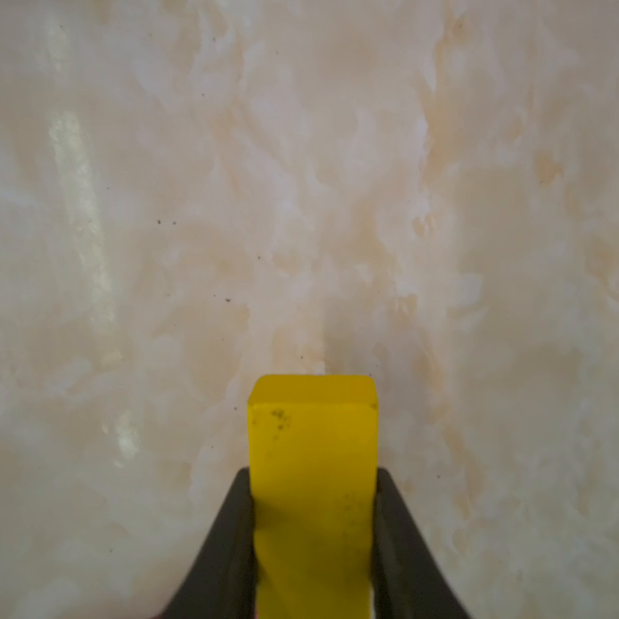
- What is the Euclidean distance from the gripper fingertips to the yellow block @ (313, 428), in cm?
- The gap between the jaw tips and the yellow block @ (313, 428) is about 3.4 cm.
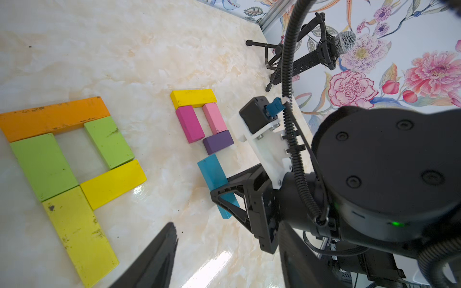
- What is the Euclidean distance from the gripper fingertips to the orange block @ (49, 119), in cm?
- The gap between the jaw tips and the orange block @ (49, 119) is about 21.8 cm.
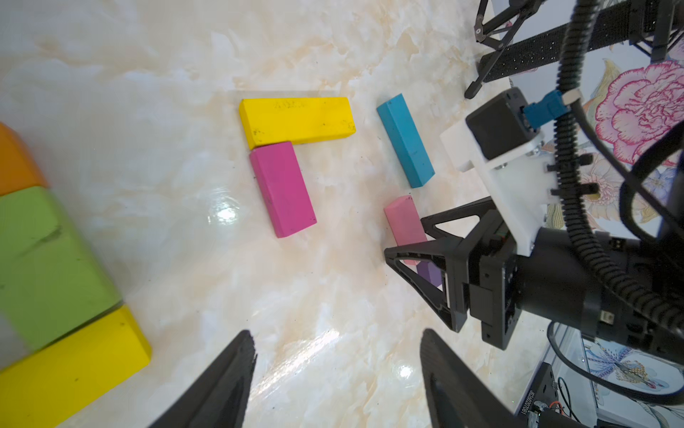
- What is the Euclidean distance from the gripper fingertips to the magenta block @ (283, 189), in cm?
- The gap between the jaw tips and the magenta block @ (283, 189) is about 10.3 cm.
